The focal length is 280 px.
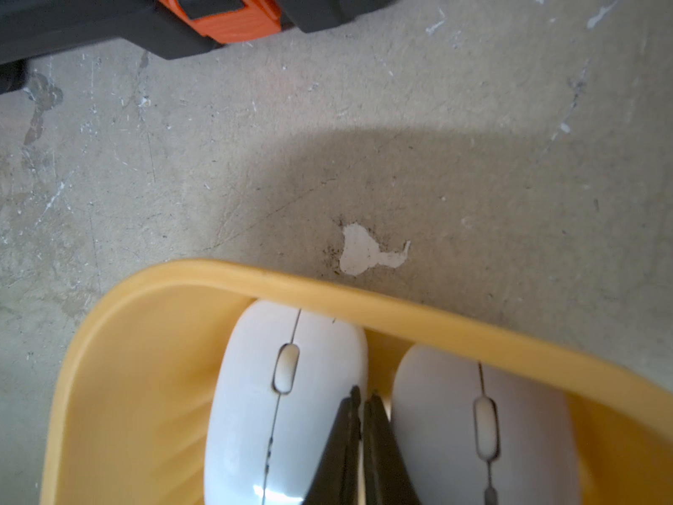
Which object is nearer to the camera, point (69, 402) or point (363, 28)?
point (69, 402)

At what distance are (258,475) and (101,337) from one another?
2.46 inches

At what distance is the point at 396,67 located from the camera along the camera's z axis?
0.12 m

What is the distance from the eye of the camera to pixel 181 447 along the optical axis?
120mm

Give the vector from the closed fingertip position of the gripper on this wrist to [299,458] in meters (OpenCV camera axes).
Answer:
(-0.020, 0.013, 0.001)

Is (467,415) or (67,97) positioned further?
(67,97)

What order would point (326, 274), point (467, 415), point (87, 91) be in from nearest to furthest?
point (467, 415), point (326, 274), point (87, 91)

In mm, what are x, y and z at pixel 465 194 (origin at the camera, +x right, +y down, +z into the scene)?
(51, -21, 107)

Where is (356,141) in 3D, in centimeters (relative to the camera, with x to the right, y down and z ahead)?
(0.9, -4.5, 12.2)

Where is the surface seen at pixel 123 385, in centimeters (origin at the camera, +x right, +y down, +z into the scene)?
(-6.5, 3.8, 9.2)

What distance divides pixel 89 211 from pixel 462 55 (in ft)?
0.69

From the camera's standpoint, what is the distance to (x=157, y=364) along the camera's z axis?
101 millimetres

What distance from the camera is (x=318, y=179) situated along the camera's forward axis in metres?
0.13

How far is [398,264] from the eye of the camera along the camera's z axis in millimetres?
117

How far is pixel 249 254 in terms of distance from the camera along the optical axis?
0.14 meters

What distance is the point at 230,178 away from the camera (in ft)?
0.47

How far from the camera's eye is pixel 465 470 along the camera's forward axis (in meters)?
0.08

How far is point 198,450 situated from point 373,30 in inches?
7.25

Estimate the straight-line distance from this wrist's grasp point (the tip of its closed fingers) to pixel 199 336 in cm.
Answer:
6.5

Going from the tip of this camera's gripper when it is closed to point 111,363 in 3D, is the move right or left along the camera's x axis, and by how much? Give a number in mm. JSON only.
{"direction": "left", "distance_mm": 72}

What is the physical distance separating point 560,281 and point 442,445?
68 mm

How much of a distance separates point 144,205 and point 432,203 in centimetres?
15.2

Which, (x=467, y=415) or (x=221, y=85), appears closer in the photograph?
(x=467, y=415)

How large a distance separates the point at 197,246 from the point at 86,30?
91 millimetres

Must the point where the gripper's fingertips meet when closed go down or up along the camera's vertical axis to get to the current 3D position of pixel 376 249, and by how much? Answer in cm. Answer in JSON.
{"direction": "up", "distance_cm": 5.2}

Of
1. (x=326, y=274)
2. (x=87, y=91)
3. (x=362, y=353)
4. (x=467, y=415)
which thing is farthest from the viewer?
(x=87, y=91)

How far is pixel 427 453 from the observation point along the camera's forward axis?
7.9cm
